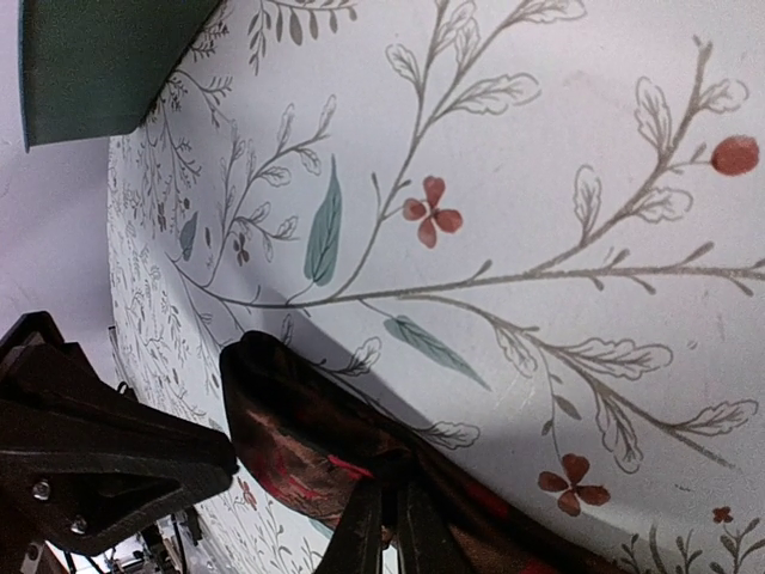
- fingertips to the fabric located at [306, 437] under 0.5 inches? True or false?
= False
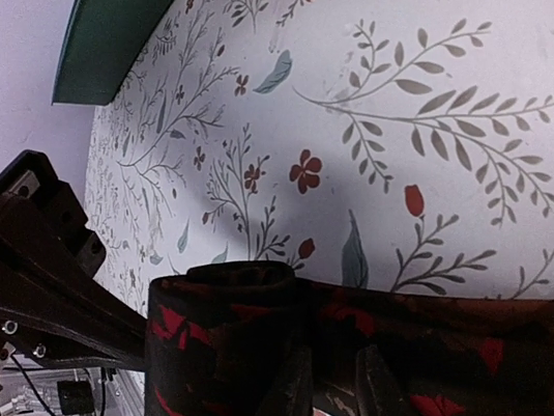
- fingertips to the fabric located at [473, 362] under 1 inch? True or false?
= False
